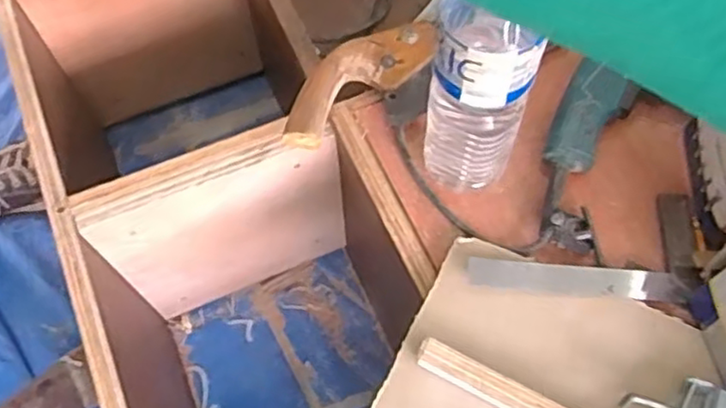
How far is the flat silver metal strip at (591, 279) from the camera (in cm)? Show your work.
Endpoints: (467, 270), (688, 289)
True size ≈ 18.8 cm
Apparent size = √((688 - 467)² + (289 - 270)²) = 222 px
Focal length ≈ 690 px
Distance from the camera = focal length × true size / apparent size = 690 × 18.8 / 222 = 58.4 cm
